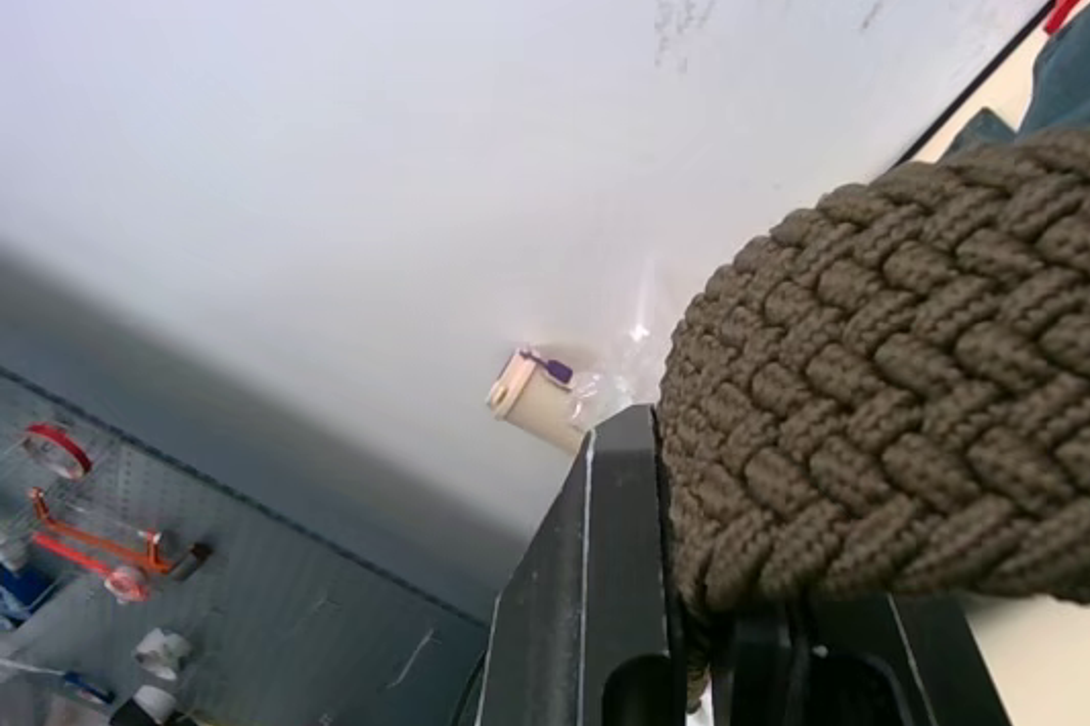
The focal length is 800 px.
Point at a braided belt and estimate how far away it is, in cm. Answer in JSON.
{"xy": [980, 442], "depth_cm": 5.9}
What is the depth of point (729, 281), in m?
0.07
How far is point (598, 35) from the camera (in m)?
0.65
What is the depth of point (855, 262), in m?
0.07
